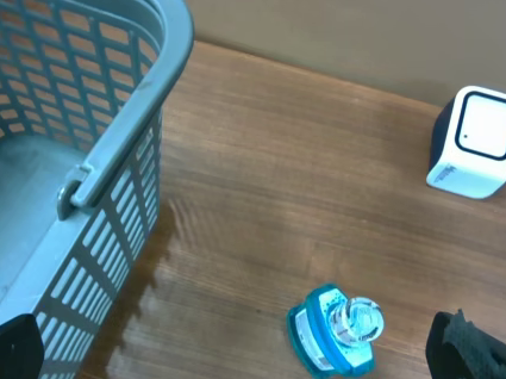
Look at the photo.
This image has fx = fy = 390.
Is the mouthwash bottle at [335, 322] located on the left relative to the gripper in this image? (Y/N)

N

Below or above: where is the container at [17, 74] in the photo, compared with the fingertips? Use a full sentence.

The container at [17, 74] appears above the fingertips in the photo.

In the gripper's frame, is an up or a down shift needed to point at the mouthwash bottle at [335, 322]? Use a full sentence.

For pointing at the mouthwash bottle at [335, 322], the required vertical shift in gripper coordinates is down.

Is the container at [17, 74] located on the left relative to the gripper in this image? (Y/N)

Y

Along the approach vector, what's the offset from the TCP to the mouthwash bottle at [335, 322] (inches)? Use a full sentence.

The remaining forward travel before the fingers are even with the mouthwash bottle at [335, 322] is 6.1 inches.

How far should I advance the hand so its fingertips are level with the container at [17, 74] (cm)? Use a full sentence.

Only counting the approach direction, the container at [17, 74] is forward of the fingertip plane by 35.0 centimetres.

